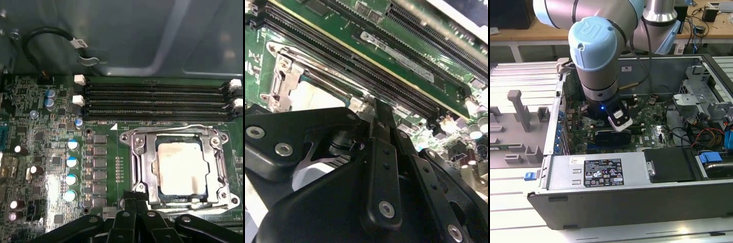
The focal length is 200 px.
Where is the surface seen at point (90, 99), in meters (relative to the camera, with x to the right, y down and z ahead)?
(-0.029, -0.021, 0.188)

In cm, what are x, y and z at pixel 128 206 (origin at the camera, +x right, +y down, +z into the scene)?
(0.4, 5.4, 12.7)

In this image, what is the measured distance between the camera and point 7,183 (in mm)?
163

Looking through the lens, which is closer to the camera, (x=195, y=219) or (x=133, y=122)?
(x=195, y=219)

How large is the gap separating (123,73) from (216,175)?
12.8 cm

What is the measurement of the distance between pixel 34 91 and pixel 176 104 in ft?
0.45

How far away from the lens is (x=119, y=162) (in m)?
0.18

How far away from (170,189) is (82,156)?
8.0 cm

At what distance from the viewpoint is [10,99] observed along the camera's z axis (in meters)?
0.19

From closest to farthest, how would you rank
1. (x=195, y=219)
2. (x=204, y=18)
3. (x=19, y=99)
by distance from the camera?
(x=195, y=219) < (x=204, y=18) < (x=19, y=99)

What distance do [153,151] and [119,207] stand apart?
0.06 m

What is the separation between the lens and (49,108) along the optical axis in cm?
18.3

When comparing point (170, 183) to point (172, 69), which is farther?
point (172, 69)

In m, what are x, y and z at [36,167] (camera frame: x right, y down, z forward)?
(-0.068, 0.037, 0.160)

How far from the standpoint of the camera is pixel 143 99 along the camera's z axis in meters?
0.20

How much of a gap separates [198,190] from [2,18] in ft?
0.64

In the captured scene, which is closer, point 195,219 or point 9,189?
point 195,219

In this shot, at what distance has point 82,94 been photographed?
18.0 cm

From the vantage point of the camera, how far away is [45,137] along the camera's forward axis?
17.9 cm

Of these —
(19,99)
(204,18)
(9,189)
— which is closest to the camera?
(204,18)

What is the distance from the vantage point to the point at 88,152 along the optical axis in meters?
0.18

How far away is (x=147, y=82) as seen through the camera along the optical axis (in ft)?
0.67

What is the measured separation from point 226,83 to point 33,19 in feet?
0.58
